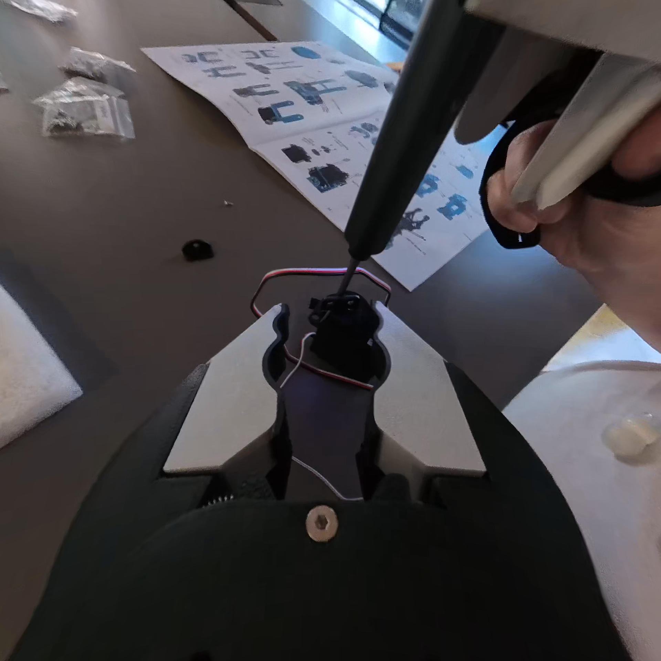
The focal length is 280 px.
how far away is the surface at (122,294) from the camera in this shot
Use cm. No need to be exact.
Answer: 17 centimetres.
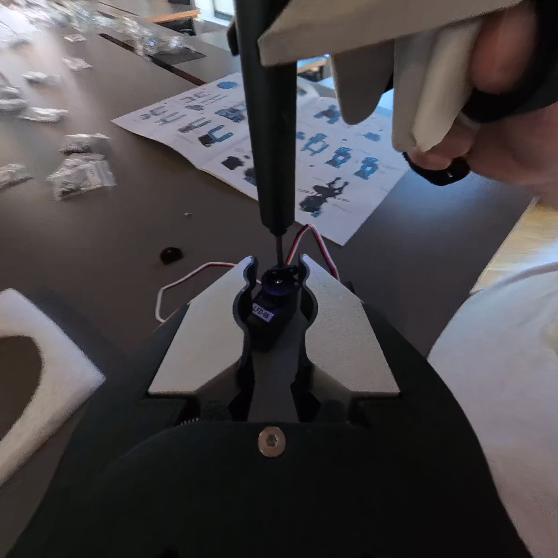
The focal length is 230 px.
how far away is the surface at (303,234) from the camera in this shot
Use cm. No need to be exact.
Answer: 21 centimetres.
